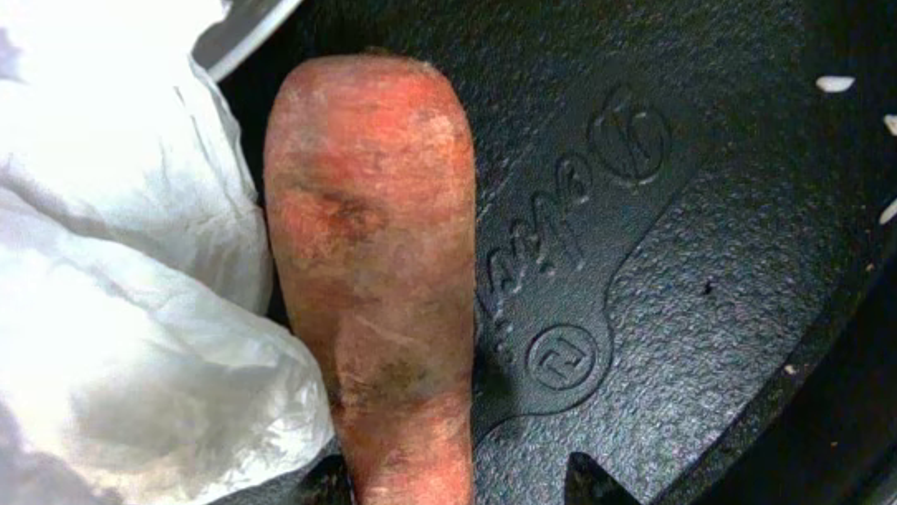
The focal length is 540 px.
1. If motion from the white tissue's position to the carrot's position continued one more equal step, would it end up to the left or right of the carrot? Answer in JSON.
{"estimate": "right"}
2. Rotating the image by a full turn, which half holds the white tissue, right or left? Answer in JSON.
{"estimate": "left"}
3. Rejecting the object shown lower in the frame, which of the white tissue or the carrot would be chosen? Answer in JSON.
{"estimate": "the carrot"}
